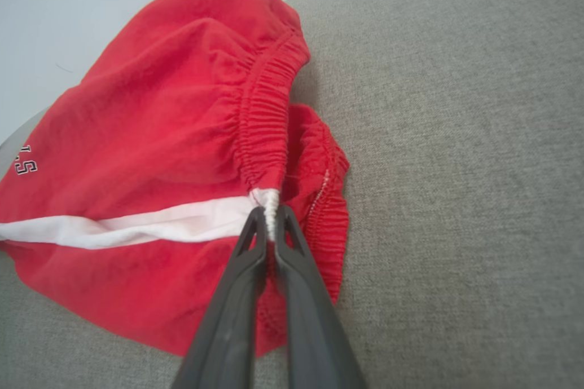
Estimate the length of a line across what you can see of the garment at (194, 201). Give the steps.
Actual size ~ 18.0 cm
Edge pixels: (102, 328), (307, 49)
Size in the image = sqrt((307 - 102)**2 + (328 - 49)**2) = 346 px
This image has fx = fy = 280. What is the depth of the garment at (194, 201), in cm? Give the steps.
Distance from the camera = focal length * actual size / size in the image = 280 * 18.0 / 346 = 14.6 cm
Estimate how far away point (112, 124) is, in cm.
16.2
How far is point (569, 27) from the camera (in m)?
0.126
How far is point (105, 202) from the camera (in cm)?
15.4
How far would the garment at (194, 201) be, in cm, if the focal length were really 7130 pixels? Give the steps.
Distance from the camera = focal length * actual size / size in the image = 7130 * 18.0 / 346 = 370.9 cm
